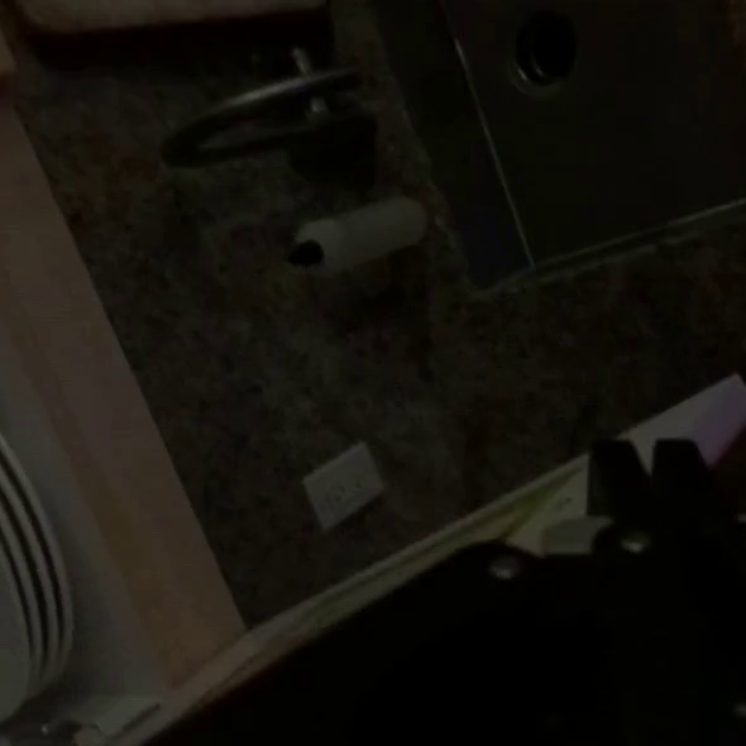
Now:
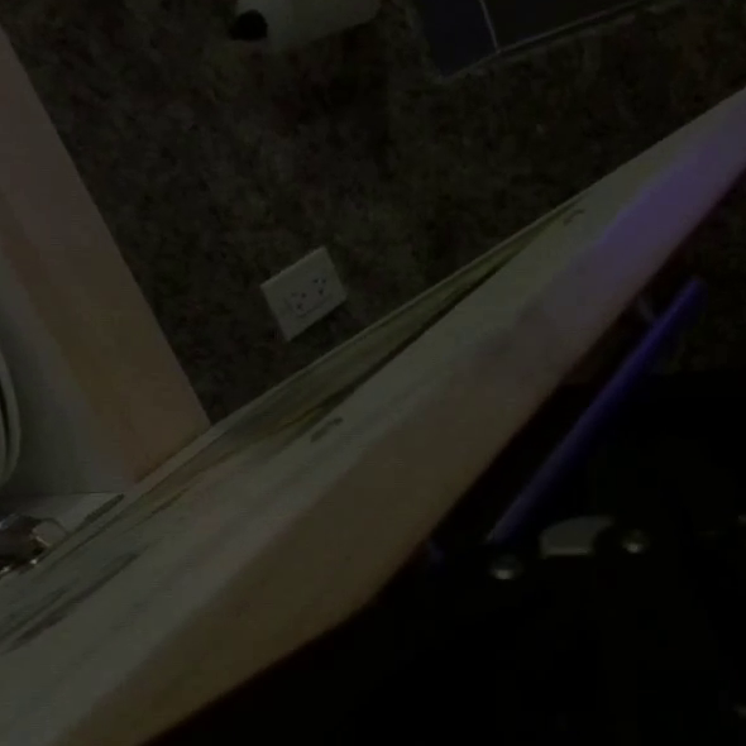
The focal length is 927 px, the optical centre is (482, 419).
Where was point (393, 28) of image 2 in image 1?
[437, 249]
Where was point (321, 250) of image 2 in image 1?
[362, 446]
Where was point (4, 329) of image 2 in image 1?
[67, 543]
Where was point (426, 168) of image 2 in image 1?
[463, 371]
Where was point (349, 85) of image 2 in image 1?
[395, 297]
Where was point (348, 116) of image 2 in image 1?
[393, 325]
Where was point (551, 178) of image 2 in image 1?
[579, 384]
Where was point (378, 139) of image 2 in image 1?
[420, 344]
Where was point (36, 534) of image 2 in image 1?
[77, 740]
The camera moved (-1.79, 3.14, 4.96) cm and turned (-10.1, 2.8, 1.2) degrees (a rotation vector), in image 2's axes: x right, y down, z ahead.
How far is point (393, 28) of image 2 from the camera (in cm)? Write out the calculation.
Match in image 1: (437, 249)
Lens distortion: small
Without the rotation = (437, 249) rotated by (10.1, -2.8, -1.2) degrees = (382, 73)
Disparity in y = 73 - 28 = 45 px
Pixels from centre = 73 - 419 = -346 px
Depth = (focal length × move down - pixels from centre × move ahead) / disparity = (927 × 3.14 - (-346) × 4.96) / 45 = (2910.78 - (-1716.16)) / 45 = 4626.94 / 45 = 102.8 cm
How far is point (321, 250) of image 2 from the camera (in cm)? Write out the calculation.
Match in image 1: (362, 446)
Lens distortion: small
Without the rotation = (362, 446) rotated by (10.1, -2.8, -1.2) degrees = (313, 284)
Disparity in y = 284 - 250 = 34 px
Pixels from centre = 284 - 419 = -135 px
Depth = (focal length × move down - pixels from centre × move ahead) / disparity = (927 × 3.14 - (-135) × 4.96) / 34 = (2910.78 - (-669.6)) / 34 = 3580.38 / 34 = 105.3 cm
